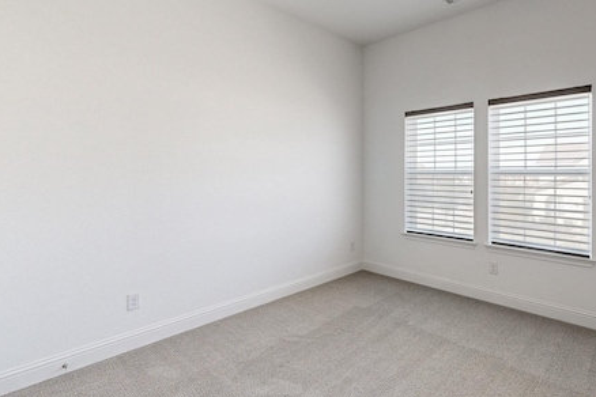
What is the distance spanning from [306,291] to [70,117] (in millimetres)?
2725

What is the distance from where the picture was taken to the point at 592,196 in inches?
112

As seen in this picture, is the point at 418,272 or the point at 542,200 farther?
the point at 418,272

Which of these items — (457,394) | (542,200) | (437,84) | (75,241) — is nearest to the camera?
(457,394)

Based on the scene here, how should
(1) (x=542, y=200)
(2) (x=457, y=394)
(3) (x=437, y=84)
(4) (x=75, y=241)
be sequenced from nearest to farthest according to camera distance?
(2) (x=457, y=394) → (4) (x=75, y=241) → (1) (x=542, y=200) → (3) (x=437, y=84)

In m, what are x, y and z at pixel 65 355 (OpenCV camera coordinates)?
(-1.52, 1.03, 2.70)

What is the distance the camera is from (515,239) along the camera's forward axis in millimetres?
3413

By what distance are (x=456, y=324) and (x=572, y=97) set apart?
7.29 feet

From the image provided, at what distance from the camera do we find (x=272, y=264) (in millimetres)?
3870

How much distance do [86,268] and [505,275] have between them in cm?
356

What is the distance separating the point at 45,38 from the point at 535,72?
386cm

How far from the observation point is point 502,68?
3.31m

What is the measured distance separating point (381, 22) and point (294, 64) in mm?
1105

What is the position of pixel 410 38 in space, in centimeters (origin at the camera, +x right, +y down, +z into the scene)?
(134, -191, 411)

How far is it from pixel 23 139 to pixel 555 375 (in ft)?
12.2

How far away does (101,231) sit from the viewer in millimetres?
2795

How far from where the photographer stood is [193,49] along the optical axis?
316 cm

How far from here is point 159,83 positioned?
299 centimetres

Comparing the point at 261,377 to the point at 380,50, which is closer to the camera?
the point at 261,377

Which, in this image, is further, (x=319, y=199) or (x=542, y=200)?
(x=319, y=199)

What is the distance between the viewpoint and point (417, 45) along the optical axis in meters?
4.04

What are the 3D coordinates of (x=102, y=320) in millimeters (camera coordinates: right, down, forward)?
(-1370, 851, 2846)

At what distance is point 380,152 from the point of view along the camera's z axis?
4.56 meters
